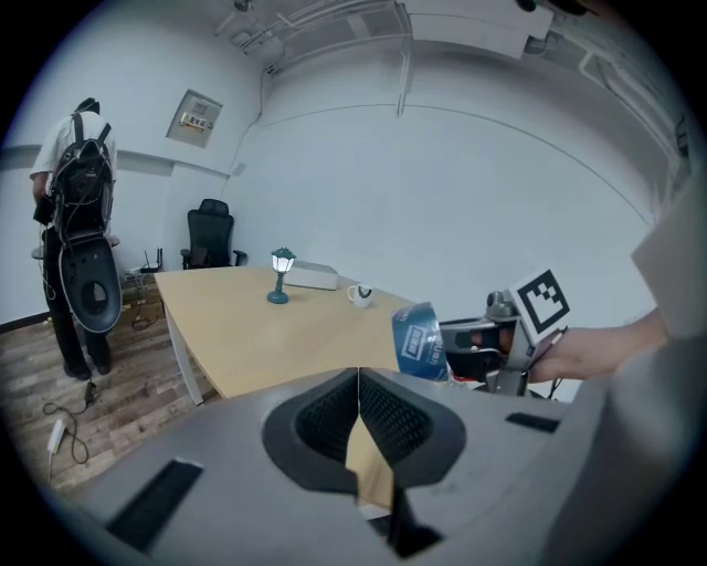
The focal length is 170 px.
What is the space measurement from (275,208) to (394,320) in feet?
5.220

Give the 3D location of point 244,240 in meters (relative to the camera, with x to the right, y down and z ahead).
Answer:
(-1.195, -0.462, 1.587)

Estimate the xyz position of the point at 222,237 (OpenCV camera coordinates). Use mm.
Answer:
(-1481, -514, 1544)

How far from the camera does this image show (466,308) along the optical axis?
2.976 feet

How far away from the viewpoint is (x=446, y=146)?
2.662 feet

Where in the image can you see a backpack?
(78, 220)

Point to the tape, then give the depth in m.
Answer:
[418, 341], 0.149 m

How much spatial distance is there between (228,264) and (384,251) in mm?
1852

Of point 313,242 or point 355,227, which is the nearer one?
point 355,227

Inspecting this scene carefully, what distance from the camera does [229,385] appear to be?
0.690ft

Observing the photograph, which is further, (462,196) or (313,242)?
(313,242)

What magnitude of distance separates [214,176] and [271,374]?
2.259m

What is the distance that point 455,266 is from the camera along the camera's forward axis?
0.907 metres

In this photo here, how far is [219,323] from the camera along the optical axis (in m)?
0.340

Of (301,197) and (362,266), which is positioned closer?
(362,266)

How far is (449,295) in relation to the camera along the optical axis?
94.0 cm

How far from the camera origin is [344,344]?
0.428 metres

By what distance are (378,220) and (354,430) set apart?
106.4cm

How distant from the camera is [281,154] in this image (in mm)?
1289
